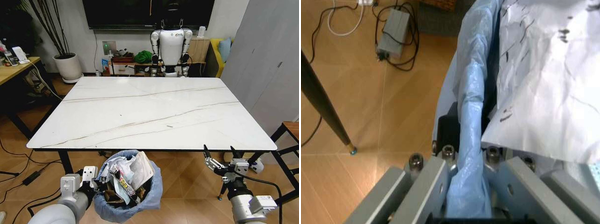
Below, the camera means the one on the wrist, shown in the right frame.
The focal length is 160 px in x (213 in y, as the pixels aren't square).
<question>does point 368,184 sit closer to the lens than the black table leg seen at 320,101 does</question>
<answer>no</answer>
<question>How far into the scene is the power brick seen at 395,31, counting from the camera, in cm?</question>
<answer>approximately 95.8 cm</answer>
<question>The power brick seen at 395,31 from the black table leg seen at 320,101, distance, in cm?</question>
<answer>approximately 59.8 cm</answer>
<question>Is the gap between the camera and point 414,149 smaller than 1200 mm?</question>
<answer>yes</answer>
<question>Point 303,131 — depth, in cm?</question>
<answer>approximately 78.6 cm</answer>
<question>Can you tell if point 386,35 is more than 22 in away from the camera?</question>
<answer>yes</answer>
